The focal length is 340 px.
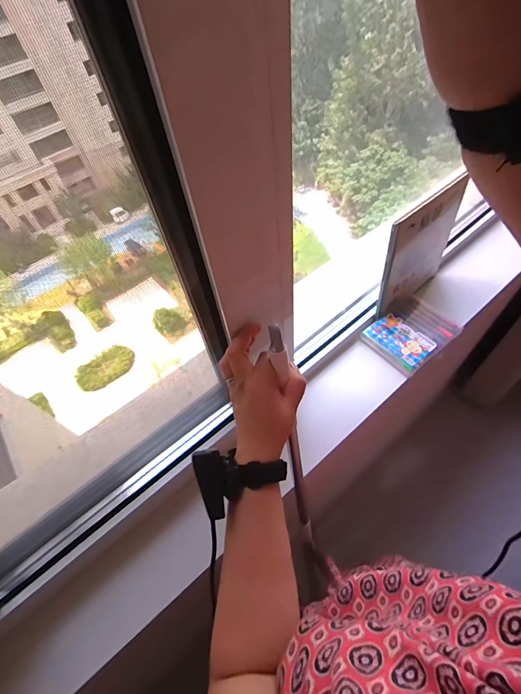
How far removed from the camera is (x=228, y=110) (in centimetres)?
24.2

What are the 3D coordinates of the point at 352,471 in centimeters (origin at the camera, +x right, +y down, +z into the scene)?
(53.7, 73.1, 198.9)

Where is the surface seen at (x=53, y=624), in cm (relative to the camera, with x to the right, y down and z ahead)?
(-33.4, 44.8, 54.7)

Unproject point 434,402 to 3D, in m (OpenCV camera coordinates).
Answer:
(0.840, 0.268, 1.642)

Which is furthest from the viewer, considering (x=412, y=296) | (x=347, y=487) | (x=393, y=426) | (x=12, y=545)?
(x=347, y=487)

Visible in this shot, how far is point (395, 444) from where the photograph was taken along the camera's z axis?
1.86 metres

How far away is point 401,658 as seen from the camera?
256 mm

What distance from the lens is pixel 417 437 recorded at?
5.812 ft

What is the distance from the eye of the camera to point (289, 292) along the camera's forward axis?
442 millimetres

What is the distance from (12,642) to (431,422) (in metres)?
1.72

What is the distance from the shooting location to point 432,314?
726 millimetres

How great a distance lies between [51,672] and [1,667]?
70 millimetres

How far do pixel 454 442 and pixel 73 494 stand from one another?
1.69 metres

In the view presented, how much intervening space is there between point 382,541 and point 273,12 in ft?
7.54

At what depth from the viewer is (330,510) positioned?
204.2 centimetres

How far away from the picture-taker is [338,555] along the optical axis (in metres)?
2.01

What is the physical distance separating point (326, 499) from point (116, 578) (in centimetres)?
162.4

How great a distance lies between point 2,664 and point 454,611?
0.61 meters

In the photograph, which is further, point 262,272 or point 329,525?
point 329,525

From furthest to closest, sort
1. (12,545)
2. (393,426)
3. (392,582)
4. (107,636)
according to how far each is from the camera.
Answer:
(393,426)
(107,636)
(12,545)
(392,582)

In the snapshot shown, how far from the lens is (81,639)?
55.8 centimetres

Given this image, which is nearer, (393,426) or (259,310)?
(259,310)

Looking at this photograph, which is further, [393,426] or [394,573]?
[393,426]
